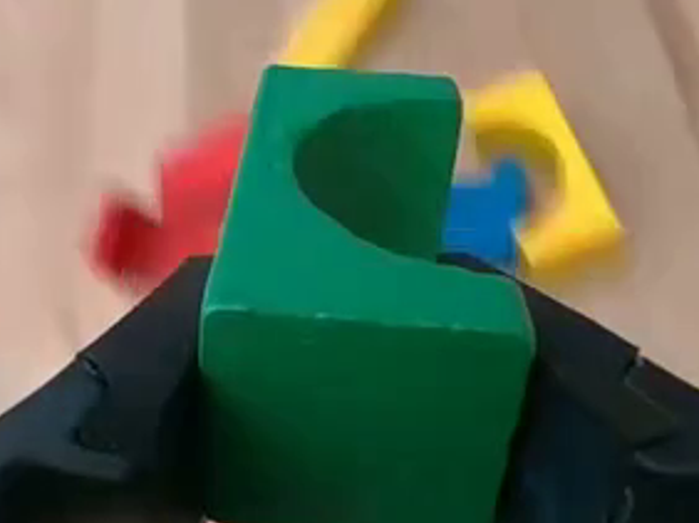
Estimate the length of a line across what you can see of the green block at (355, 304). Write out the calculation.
True size ≈ 3.0 cm
Endpoints: (205, 287), (530, 325)
Apparent size = √((530 - 205)² + (325 - 287)²) = 327 px
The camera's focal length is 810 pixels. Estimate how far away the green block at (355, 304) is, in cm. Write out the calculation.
Depth = focal length · true size / apparent size = 810 · 3.0 / 327 = 7.4 cm
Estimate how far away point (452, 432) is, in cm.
7.5
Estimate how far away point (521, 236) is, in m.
0.25
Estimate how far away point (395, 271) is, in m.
0.08
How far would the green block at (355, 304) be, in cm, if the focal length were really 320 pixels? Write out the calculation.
Depth = focal length · true size / apparent size = 320 · 3.0 / 327 = 2.9 cm
